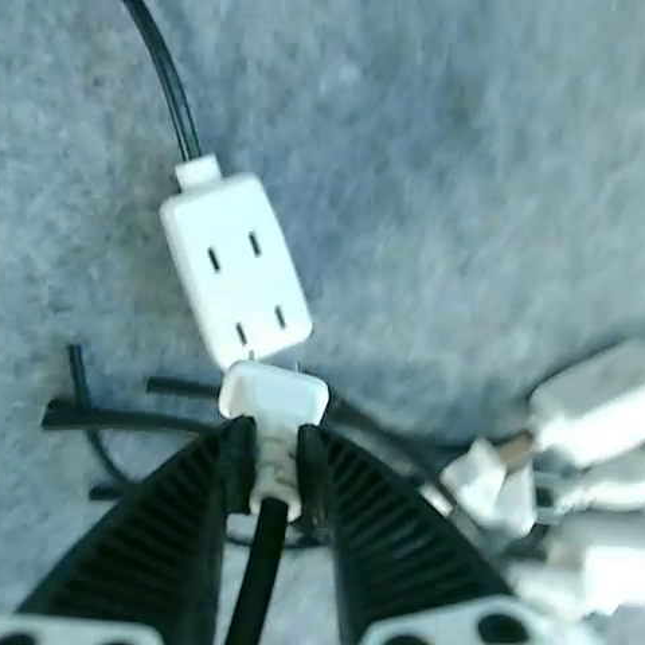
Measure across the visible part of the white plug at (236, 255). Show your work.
Physical size ≈ 3.1 cm
Edge pixels: (179, 276), (284, 239)
Size in pixels = √((284 - 179)² + (276 - 239)²) = 111 px
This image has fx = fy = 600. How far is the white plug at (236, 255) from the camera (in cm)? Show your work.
Distance from the camera = focal length × physical size / size in pixels = 600 × 3.1 / 111 = 16.8 cm
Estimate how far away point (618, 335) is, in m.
0.23
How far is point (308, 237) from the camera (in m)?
0.19
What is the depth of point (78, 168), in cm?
16.9
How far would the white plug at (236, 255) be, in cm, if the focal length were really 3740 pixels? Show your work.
Distance from the camera = focal length × physical size / size in pixels = 3740 × 3.1 / 111 = 104.5 cm
